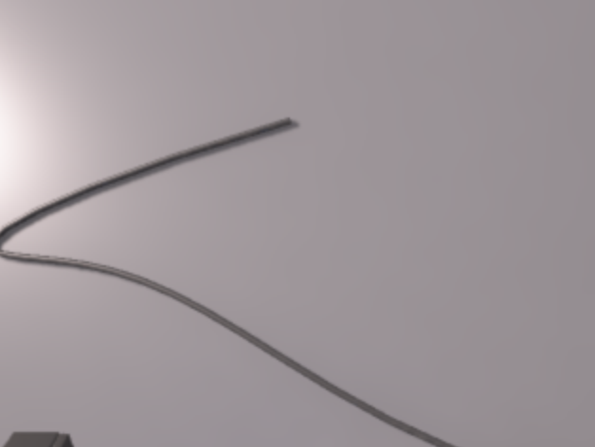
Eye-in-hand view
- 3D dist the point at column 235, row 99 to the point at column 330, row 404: 0.142 metres
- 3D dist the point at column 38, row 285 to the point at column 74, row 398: 0.053 metres
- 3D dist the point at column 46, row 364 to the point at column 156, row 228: 0.071 metres
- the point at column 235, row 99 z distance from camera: 0.343 metres
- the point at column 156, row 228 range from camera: 0.333 metres
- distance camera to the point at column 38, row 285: 0.339 metres
